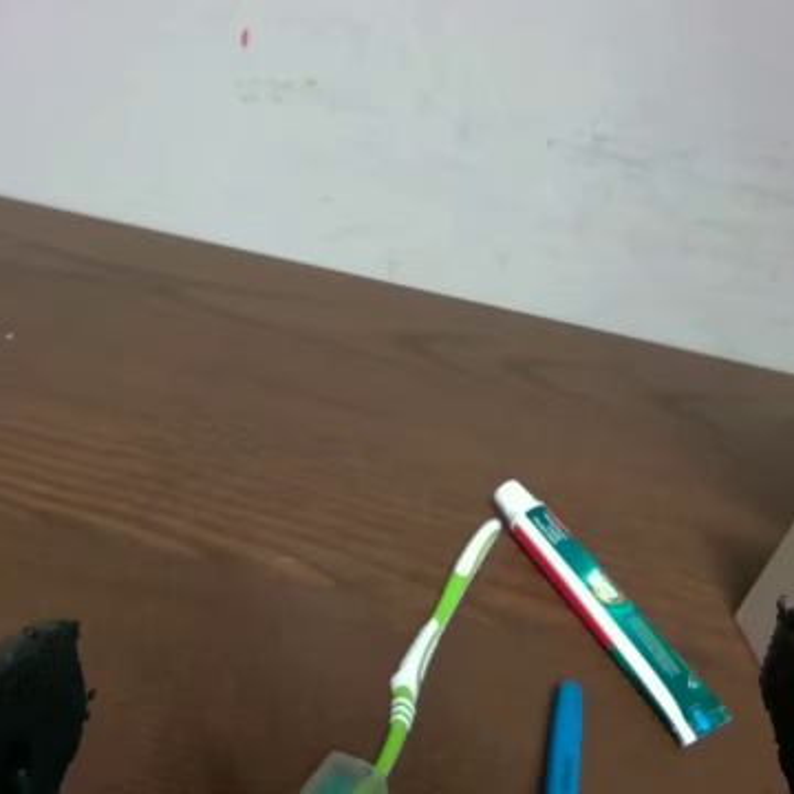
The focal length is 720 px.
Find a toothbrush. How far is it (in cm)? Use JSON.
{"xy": [409, 676], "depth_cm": 27.9}
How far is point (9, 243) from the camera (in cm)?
54.9
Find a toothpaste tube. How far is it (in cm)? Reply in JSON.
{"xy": [693, 713], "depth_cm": 29.0}
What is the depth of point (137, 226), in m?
0.621
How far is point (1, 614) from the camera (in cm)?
27.7
